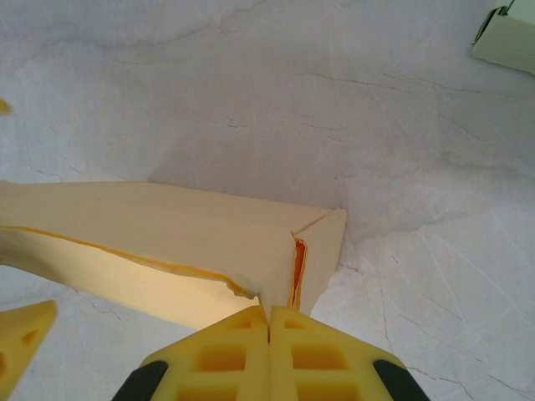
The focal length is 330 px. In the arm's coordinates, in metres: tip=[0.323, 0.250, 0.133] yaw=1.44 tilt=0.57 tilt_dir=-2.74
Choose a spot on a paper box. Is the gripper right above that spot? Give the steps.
Paper box: at (504, 42)
Going straight down, the gripper lands at: (322, 266)
Error right in the picture ≈ 0.089 m
Error up in the picture ≈ 0.111 m
Picture right, in the arm's axes = (cos(yaw), sin(yaw)) = (cos(1.44), sin(1.44)) = (0.130, 0.991)
Picture up, in the arm's axes = (-sin(yaw), cos(yaw)) = (-0.991, 0.130)
Move = error right × picture right + error up × picture up = 0.089 × (0.130, 0.991) + 0.111 × (-0.991, 0.130) = (-0.098, 0.103) m
New position = tip + move = (0.323, 0.250) + (-0.098, 0.103) = (0.225, 0.353) m
Length of the move = √((-0.098)² + 0.103²) = 0.142 m
Lined up (within 0.02 m)? 0.142 ≥ 0.02, so no
